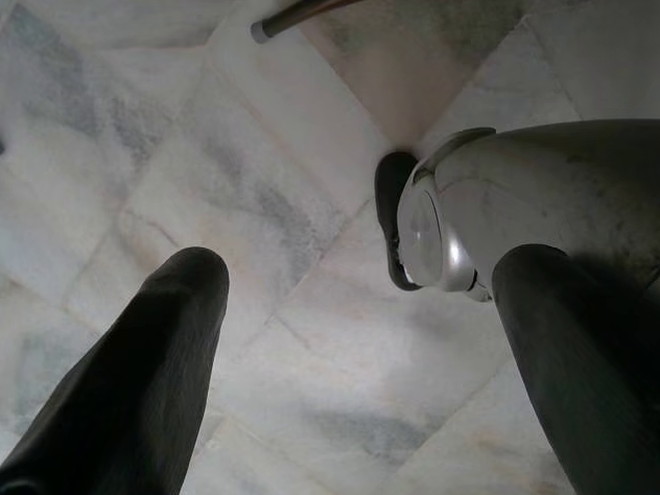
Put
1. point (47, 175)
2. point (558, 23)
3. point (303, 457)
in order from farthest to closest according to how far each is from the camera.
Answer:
1. point (303, 457)
2. point (47, 175)
3. point (558, 23)

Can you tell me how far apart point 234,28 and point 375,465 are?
692mm

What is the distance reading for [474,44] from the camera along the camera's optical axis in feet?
1.820

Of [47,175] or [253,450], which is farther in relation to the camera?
[253,450]

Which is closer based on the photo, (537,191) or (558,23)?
(537,191)

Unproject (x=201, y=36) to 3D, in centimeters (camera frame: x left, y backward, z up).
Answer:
(17.4, -56.9, 28.5)

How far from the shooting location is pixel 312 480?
2.322 ft

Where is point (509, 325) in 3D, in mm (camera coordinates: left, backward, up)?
(-40, -95, -17)

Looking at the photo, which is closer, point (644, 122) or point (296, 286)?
point (644, 122)

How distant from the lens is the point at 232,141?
1.961 feet

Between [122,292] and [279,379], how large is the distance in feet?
0.918

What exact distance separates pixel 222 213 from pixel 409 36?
0.354 meters

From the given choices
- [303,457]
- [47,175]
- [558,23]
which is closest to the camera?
[558,23]

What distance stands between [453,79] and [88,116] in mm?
514

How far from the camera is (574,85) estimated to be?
1.842ft

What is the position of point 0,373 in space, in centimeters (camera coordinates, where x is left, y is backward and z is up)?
(55.0, -70.9, -21.0)

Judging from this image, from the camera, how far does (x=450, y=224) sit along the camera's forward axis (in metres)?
0.227

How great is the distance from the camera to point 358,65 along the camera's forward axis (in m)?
0.566

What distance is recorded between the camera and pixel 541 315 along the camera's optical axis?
0.079m

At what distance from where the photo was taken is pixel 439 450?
0.682 m

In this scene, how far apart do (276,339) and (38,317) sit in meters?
0.389

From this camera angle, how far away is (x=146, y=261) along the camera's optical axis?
25.48 inches

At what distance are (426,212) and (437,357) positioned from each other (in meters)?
0.404
